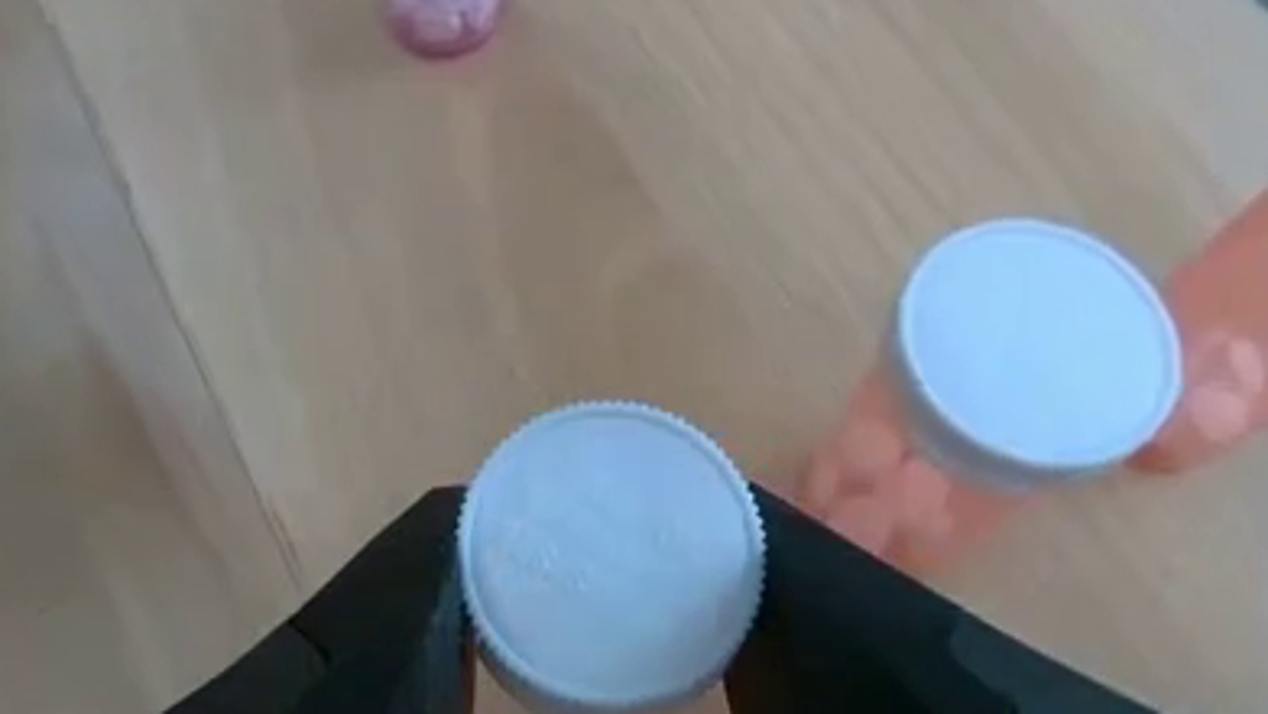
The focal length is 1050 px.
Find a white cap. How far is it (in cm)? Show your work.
Position in the image: (608, 543)
Edge pixels: (590, 402), (633, 708)
Apparent size = sqrt((633 - 590)^2 + (708 - 402)^2) = 309 px
Physical size: about 2.6 cm
Depth = focal length * physical size / apparent size = 1050 * 2.6 / 309 = 8.8 cm
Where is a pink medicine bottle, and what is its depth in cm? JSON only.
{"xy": [1019, 391], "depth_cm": 9.7}
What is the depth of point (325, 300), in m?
0.175
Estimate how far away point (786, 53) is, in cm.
19.0
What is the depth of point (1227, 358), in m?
0.133
